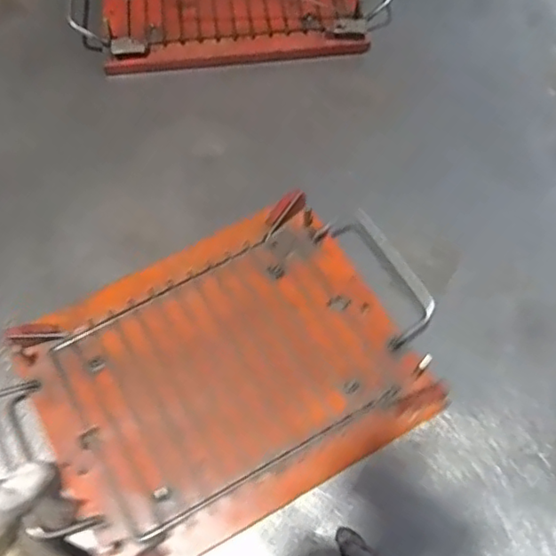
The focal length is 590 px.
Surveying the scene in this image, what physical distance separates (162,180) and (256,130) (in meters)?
0.12

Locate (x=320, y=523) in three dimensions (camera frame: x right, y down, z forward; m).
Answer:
(0.034, 0.196, 0.460)

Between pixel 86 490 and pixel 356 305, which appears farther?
pixel 356 305

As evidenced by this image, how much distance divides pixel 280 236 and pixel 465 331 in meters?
0.19

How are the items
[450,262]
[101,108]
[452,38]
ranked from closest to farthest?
[450,262] → [101,108] → [452,38]

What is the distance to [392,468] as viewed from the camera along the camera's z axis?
486mm

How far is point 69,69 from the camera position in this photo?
0.68 m

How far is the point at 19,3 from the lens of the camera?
0.74 m

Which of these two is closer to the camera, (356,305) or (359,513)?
(359,513)

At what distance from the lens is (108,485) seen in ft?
1.51

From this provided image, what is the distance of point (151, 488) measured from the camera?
1.509 ft

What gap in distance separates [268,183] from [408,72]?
213 mm

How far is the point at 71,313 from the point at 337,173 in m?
0.31

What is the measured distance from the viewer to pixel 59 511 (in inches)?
17.04

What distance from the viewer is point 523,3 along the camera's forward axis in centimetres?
74.2

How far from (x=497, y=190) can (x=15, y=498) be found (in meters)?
0.53

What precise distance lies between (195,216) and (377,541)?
0.35m

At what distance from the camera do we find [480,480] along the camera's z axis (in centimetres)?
48.1

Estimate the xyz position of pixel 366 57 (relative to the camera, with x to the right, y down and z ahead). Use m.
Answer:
(0.099, -0.248, 0.693)

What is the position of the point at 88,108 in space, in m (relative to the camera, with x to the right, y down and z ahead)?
(-0.206, -0.182, 0.647)

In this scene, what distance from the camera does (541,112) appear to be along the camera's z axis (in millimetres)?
673

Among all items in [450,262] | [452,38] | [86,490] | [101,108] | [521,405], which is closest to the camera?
[86,490]

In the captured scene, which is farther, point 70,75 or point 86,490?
point 70,75
